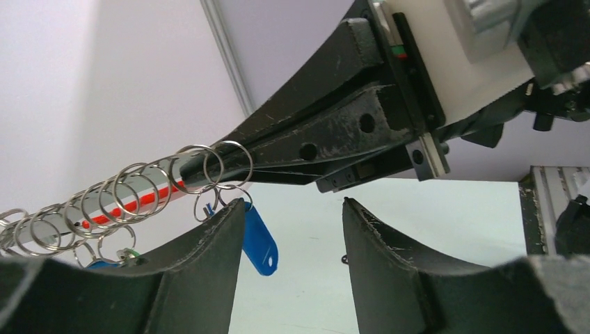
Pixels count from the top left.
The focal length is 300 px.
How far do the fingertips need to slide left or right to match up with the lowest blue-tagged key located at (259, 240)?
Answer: Left by 0.7in
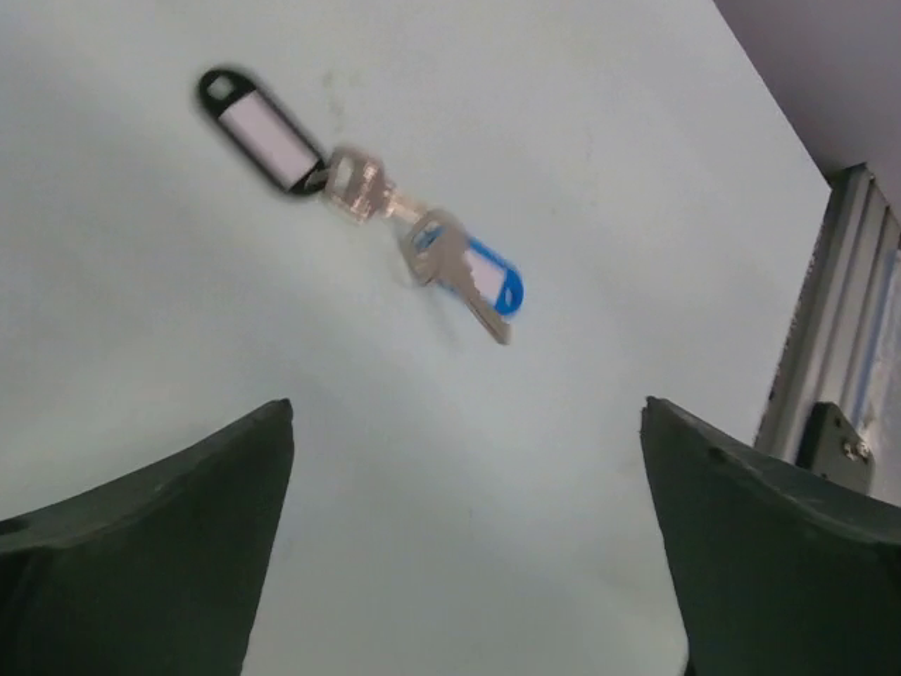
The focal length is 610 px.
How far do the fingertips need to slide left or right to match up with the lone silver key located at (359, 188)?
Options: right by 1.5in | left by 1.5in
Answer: left by 1.5in
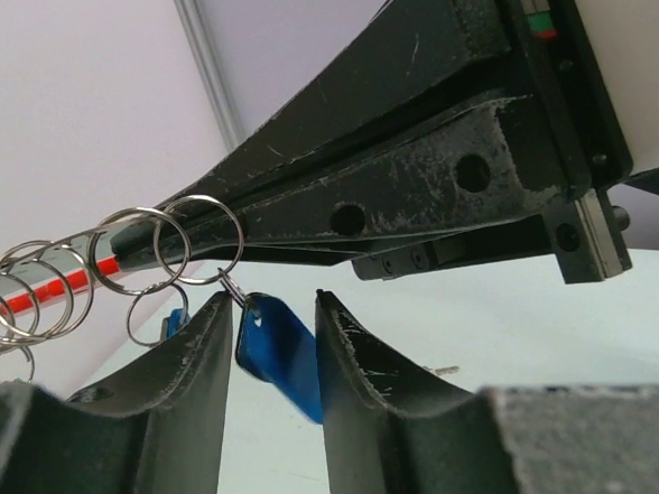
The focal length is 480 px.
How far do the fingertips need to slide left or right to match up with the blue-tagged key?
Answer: Right by 0.1in
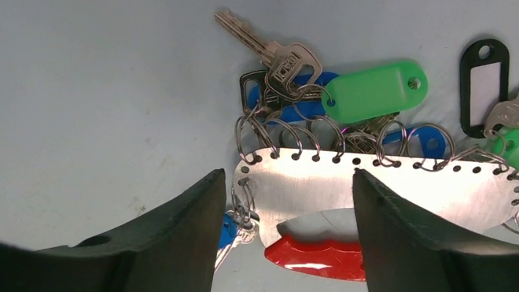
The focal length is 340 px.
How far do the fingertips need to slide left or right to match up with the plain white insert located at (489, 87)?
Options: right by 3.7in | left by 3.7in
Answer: right by 3.7in
